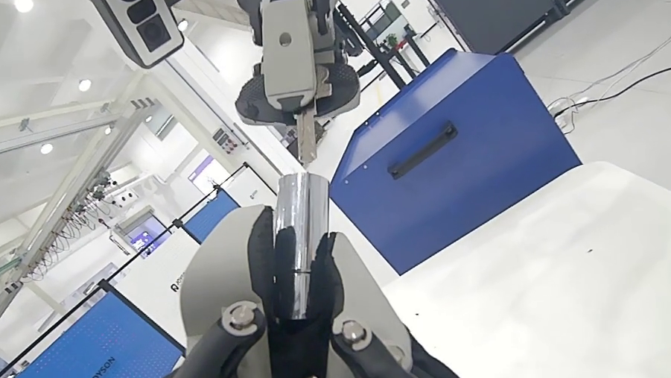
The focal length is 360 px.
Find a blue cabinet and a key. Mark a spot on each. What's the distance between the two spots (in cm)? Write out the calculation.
Blue cabinet: at (455, 142), depth ≈ 64.5 cm
Key: at (305, 142), depth ≈ 15.5 cm
Difference in the image plane ≈ 31.1 cm
Depth difference = 64.5 - 15.5 = 49.0 cm
Straight-line distance = sqrt(difference in the image plane^2 + depth difference^2) = sqrt(31.1^2 + 49.0^2) = 58.0 cm
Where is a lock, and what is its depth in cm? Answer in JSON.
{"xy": [299, 232], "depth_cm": 12.3}
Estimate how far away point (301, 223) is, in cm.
12.4
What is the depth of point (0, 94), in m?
4.02
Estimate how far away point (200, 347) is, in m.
0.08
